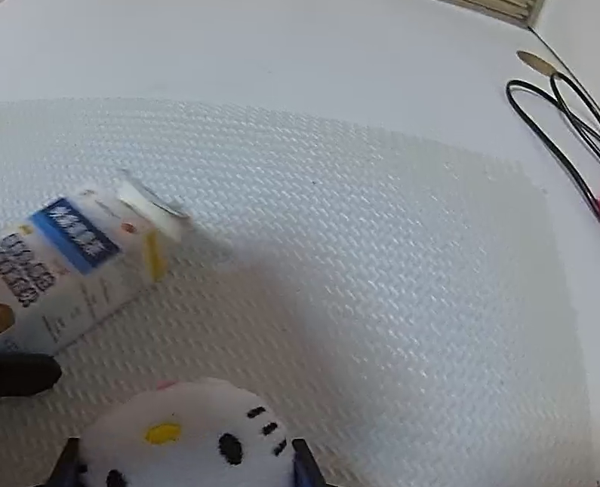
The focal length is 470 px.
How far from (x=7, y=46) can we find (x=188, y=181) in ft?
0.746

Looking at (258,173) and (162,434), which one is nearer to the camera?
(162,434)

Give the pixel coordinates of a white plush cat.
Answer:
[182,466]

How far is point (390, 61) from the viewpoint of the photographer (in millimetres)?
300

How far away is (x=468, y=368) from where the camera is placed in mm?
150

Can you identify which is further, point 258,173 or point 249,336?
point 258,173

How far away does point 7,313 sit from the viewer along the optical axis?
10.9 centimetres

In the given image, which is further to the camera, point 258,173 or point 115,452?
point 258,173

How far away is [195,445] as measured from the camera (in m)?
0.096

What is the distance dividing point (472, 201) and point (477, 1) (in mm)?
366

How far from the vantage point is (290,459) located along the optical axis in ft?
0.346

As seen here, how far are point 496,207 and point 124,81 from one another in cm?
20.5

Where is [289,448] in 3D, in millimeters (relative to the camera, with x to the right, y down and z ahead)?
(-1, 50, 107)

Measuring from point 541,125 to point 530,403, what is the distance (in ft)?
0.706

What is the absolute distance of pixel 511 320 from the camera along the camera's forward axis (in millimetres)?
167

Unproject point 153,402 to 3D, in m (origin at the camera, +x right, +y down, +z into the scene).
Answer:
(-0.034, 0.038, 0.102)

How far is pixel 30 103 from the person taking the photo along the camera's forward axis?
222 mm

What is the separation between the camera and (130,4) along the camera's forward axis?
0.334 meters
